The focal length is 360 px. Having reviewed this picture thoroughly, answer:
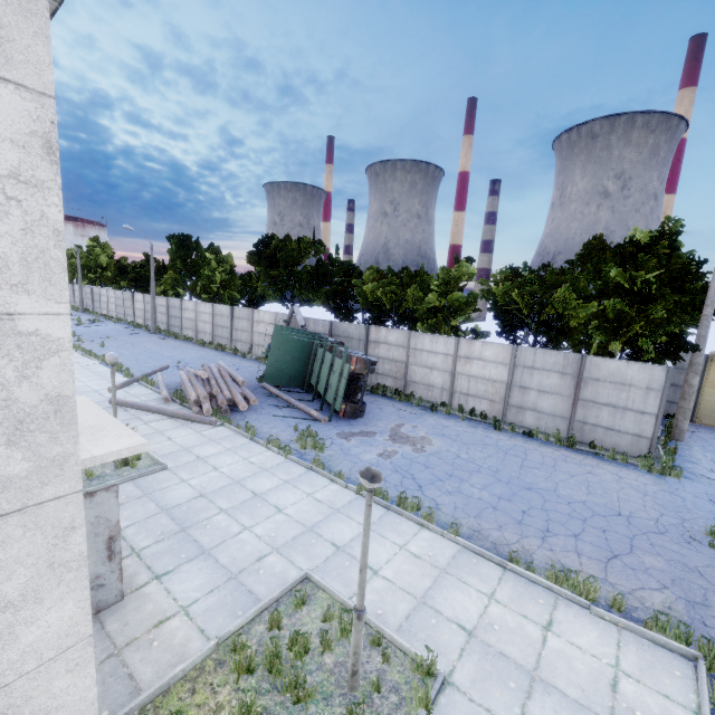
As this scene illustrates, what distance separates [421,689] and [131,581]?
5446 millimetres

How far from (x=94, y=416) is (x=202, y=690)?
4726mm

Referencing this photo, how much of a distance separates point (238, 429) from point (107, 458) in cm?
859

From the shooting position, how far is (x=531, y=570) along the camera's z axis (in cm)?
761

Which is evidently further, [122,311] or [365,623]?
[122,311]

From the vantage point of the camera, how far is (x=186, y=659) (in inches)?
212

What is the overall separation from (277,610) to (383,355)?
16023 mm

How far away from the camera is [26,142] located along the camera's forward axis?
2.23 m

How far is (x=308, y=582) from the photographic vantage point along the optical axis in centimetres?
697

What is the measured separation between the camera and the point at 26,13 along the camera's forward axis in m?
2.14

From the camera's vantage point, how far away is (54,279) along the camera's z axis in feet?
8.02

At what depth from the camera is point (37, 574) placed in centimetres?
265

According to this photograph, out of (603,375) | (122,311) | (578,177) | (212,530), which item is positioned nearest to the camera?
(212,530)

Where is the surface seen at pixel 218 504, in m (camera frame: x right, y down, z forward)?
(-3.59, 3.79, 9.22)

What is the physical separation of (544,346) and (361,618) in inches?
755

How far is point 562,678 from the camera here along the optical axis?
18.1 ft

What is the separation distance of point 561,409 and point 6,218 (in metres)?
17.7

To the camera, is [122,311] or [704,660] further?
[122,311]

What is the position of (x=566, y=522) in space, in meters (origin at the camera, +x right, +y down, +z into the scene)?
(5.59, 4.40, 9.55)

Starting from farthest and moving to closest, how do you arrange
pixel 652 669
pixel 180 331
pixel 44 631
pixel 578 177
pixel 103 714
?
pixel 578 177 > pixel 180 331 > pixel 652 669 > pixel 103 714 > pixel 44 631

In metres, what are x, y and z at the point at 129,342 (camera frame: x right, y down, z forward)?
(-19.72, -1.30, 30.86)

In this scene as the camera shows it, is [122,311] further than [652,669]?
Yes

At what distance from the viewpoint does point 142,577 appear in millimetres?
6816
